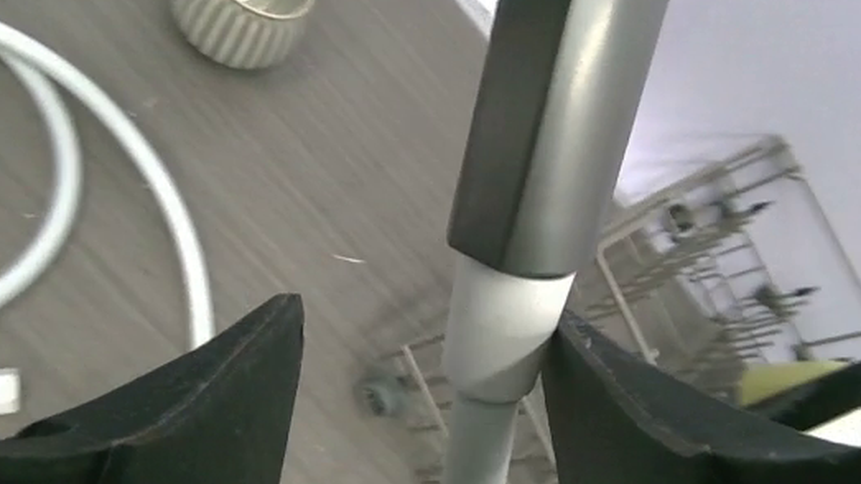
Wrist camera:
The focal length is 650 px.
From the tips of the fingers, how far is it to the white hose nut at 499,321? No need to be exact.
About 4 cm
